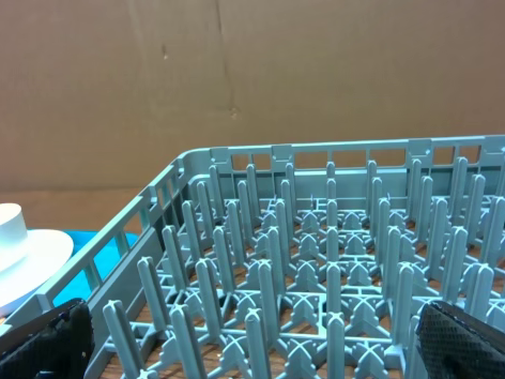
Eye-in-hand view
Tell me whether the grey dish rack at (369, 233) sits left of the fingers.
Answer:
nope
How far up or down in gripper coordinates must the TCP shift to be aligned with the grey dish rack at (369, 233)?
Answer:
down 6.3 inches
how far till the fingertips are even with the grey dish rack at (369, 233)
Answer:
12.0 inches
